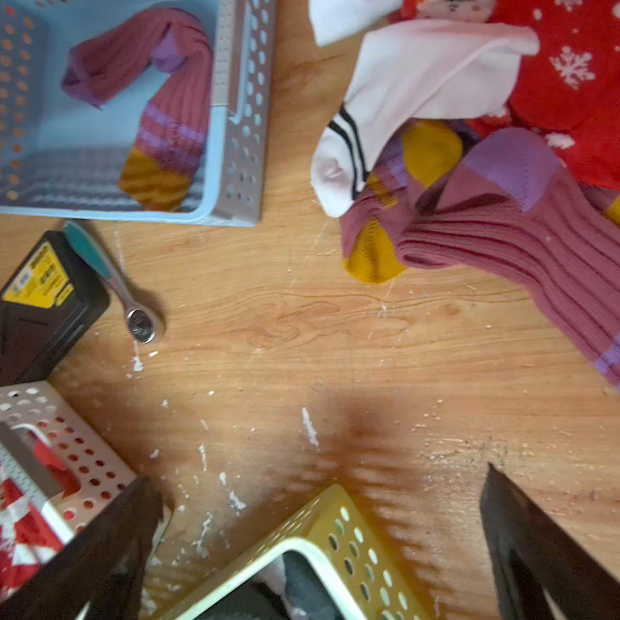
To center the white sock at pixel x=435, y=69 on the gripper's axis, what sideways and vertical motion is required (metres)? Right 0.056 metres; up 0.097 metres.
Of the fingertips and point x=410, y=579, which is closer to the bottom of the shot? Point x=410, y=579.
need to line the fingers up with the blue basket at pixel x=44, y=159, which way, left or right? Left.
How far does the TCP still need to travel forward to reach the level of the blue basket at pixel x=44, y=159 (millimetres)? 333 millimetres.
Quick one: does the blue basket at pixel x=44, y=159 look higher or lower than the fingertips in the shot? Higher.
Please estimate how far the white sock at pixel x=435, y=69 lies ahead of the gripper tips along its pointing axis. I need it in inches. 5.8 inches.
